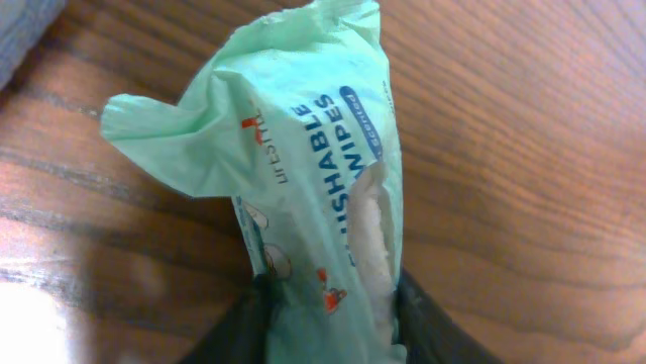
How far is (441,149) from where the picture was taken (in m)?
0.136

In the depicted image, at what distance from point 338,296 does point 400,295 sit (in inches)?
0.60

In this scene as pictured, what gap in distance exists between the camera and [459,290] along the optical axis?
0.460 ft

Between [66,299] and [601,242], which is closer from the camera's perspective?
[66,299]

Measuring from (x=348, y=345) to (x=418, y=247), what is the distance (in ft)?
0.218

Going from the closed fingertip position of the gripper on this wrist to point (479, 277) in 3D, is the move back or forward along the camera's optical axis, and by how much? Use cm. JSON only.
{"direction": "forward", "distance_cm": 5.2}

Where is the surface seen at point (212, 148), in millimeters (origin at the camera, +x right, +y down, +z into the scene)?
(-22, -7, 66)

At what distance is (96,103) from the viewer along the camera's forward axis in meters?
0.082

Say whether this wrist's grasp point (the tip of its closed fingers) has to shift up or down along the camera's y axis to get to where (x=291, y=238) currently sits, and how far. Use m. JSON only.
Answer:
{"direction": "up", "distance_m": 0.023}

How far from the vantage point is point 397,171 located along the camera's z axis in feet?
0.250

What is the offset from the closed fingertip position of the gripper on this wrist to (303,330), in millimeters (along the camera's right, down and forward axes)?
(-4, 0, -18)

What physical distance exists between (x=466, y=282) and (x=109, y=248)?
0.135 meters

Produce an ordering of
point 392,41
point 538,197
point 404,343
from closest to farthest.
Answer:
point 404,343, point 392,41, point 538,197

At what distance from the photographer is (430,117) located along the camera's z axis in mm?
134

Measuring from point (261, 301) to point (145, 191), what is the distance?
1.69 inches

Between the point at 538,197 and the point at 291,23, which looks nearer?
the point at 291,23

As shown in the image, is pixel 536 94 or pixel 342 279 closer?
pixel 342 279

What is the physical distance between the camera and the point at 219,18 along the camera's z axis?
9.5cm

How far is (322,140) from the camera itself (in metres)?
0.062

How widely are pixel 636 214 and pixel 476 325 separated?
0.168 meters

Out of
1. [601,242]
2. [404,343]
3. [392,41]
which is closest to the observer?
[404,343]

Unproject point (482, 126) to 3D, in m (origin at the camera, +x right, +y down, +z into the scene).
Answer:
(0.074, -0.024, 0.149)

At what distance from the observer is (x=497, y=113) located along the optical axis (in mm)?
153

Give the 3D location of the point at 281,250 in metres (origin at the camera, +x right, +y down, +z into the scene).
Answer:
(-0.009, 0.016, 0.073)

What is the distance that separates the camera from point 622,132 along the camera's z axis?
0.697 ft

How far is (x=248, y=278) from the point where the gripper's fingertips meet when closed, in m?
0.022

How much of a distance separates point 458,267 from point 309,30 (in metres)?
0.116
